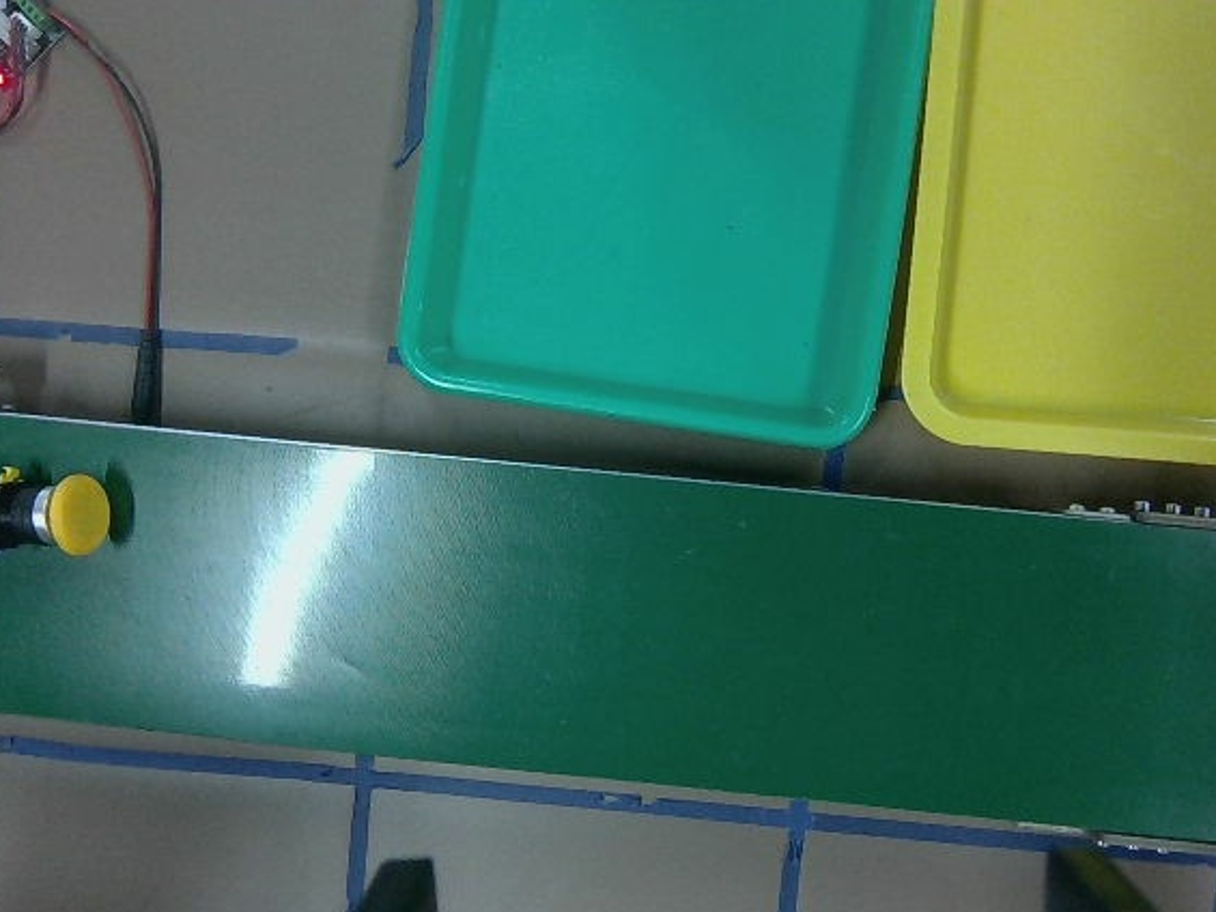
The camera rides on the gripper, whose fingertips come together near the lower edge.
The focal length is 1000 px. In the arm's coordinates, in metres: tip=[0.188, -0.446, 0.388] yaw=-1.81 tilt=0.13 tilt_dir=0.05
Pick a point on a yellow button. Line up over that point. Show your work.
Yellow button: at (80, 508)
Spot straight below the gripper: (714, 642)
Offset right in the image ≈ -0.301 m
Offset up in the image ≈ 0.071 m
Image right, in the arm's axes = (cos(yaw), sin(yaw)) = (cos(-1.81), sin(-1.81)) = (-0.237, -0.972)
Image up, in the arm's axes = (-sin(yaw), cos(yaw)) = (0.972, -0.237)
Move = offset right × image right + offset up × image up = -0.301 × (-0.237, -0.972) + 0.071 × (0.972, -0.237) = (0.140, 0.276) m
Goal = tip + move = (0.188, -0.446) + (0.140, 0.276) = (0.328, -0.170) m
Length of the move = √(0.140² + 0.276²) = 0.309 m
Lined up already (within 0.02 m)? 0.309 ≥ 0.02, so no
